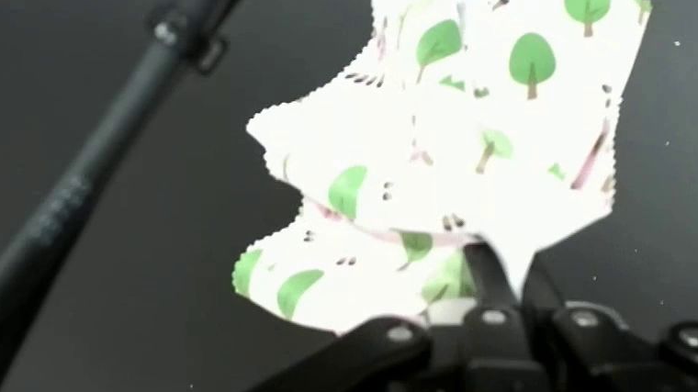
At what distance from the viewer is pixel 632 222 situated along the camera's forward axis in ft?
1.392

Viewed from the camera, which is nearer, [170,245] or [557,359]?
[557,359]

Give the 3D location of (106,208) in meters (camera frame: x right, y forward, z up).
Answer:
(-0.164, 0.465, -0.009)

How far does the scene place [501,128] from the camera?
173mm

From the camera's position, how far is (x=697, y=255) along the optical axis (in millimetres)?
423

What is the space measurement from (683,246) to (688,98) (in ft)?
0.308

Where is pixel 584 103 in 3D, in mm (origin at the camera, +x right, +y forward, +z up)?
(61, 173, 24)

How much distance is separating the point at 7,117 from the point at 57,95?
0.038m

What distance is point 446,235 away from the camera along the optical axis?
0.168 m

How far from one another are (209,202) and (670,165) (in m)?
0.299

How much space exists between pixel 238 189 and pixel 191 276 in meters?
0.070

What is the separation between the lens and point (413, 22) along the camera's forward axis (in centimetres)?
18.2

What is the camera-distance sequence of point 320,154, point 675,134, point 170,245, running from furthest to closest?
point 170,245 → point 675,134 → point 320,154

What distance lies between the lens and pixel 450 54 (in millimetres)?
180

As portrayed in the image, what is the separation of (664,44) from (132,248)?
368 mm

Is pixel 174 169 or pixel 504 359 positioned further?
pixel 174 169

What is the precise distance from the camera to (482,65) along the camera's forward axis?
0.178 meters

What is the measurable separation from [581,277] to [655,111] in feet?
0.377

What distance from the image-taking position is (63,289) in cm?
47.9

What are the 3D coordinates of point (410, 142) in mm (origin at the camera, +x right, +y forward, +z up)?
(16, 179, 14)

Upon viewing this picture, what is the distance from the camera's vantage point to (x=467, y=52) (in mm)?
180

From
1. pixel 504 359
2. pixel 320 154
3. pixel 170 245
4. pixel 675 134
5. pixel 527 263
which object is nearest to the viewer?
pixel 504 359
